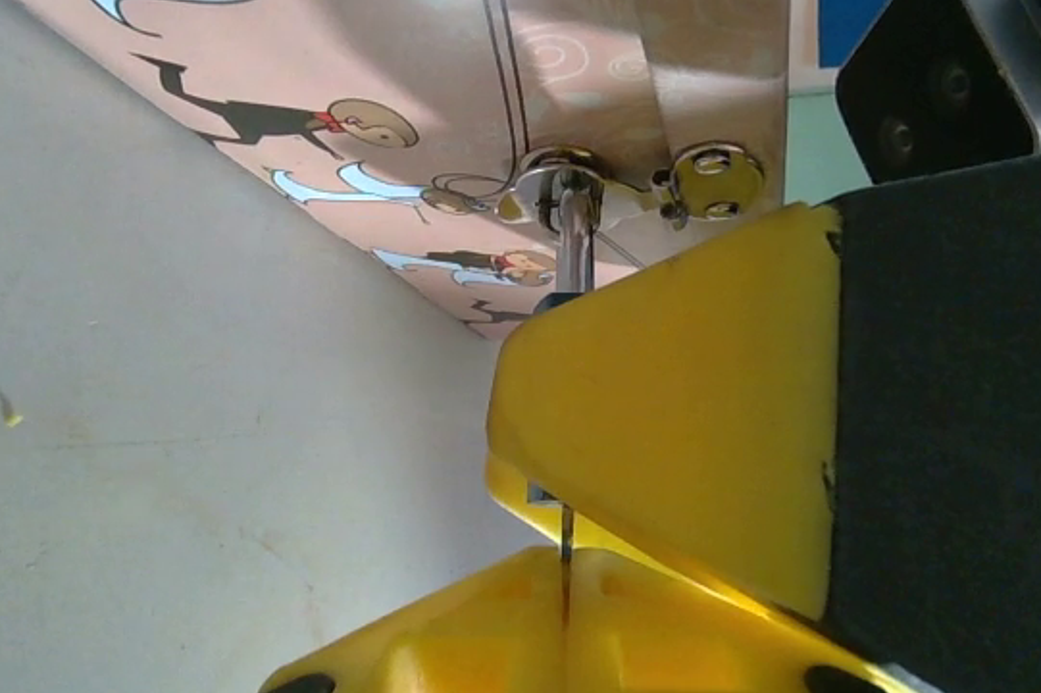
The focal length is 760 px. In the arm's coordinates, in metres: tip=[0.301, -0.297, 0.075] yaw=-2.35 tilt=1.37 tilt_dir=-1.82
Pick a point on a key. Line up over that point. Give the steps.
Key: pixel (570, 247)
Spot straight below the gripper: (165, 562)
Gap right in the image ≈ 0.009 m
Gap up in the image ≈ 0.044 m
Image right, in the arm's axes = (cos(yaw), sin(yaw)) = (cos(-2.35), sin(-2.35)) = (-0.703, -0.711)
Image up, in the arm's axes = (-sin(yaw), cos(yaw)) = (0.711, -0.703)
Move = gap right × image right + gap up × image up = 0.009 × (-0.703, -0.711) + 0.044 × (0.711, -0.703) = (0.025, -0.037) m
Target = tip + move = (0.301, -0.297) + (0.025, -0.037) = (0.326, -0.334) m
Length of the move = √(0.025² + (-0.037)²) = 0.045 m
Already lined up (within 0.02 m)? 0.045 ≥ 0.02, so no
